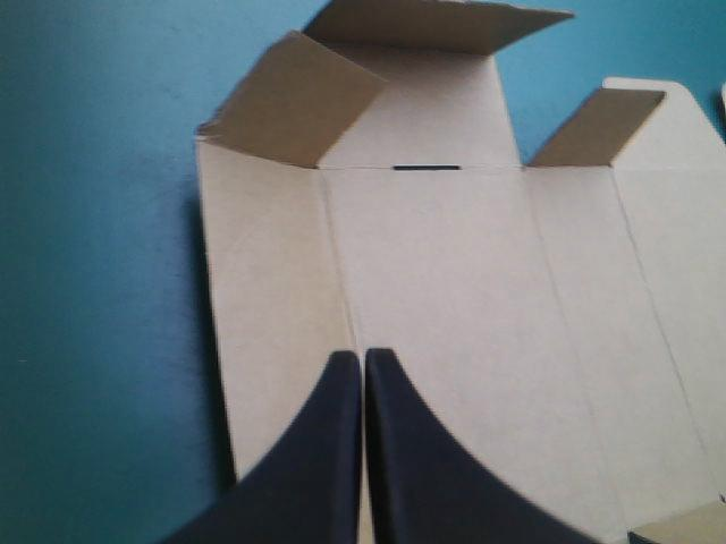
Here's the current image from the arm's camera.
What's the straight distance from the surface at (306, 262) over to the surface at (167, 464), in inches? About 5.6 inches.
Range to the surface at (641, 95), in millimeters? About 428 millimeters.
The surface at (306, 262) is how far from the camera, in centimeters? About 36.4 centimeters.
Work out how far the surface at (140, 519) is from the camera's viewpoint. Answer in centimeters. About 29.9 centimeters.
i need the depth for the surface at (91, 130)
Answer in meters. About 0.353 meters.
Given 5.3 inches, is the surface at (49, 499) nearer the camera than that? No.
